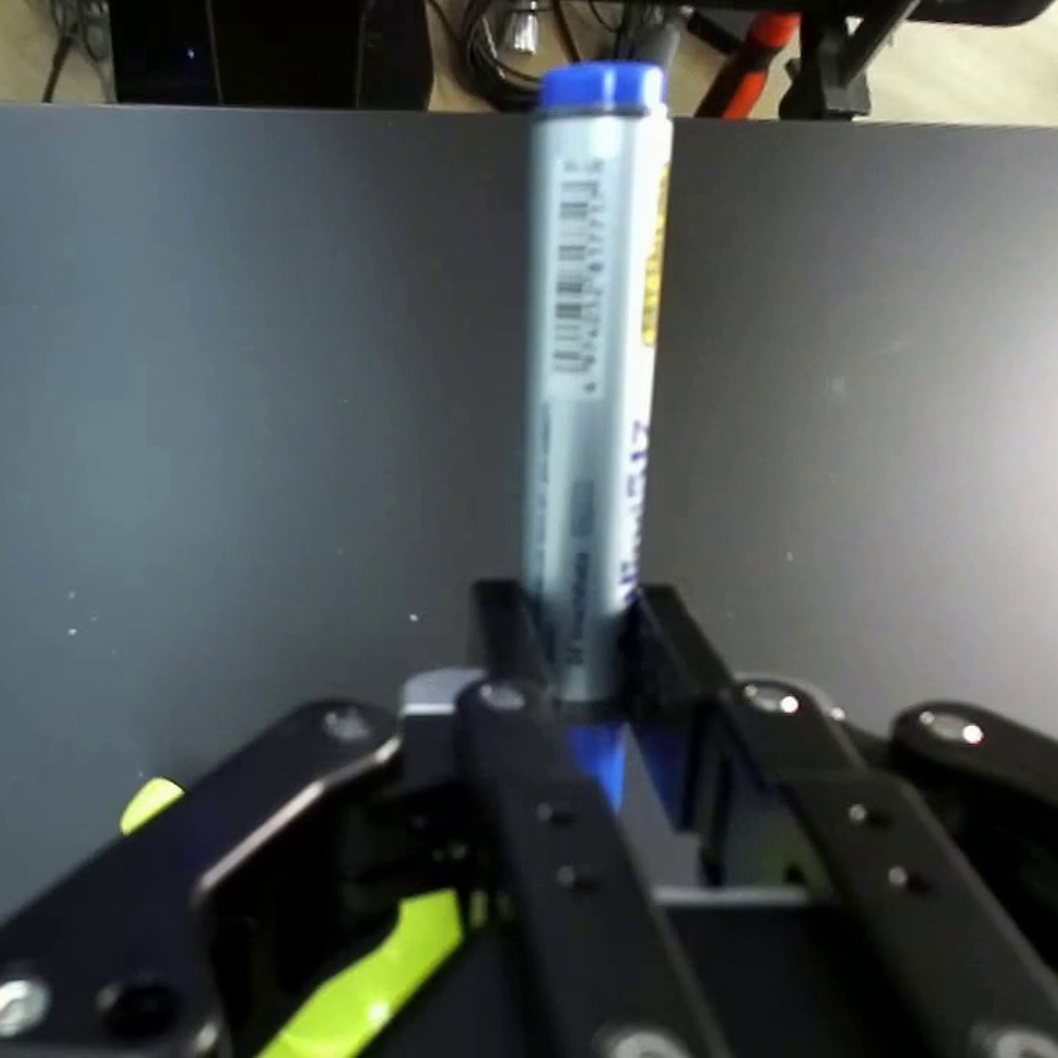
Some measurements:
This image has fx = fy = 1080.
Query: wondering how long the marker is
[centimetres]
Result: 9.0 centimetres
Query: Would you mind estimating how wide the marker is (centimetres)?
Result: 1.7 centimetres
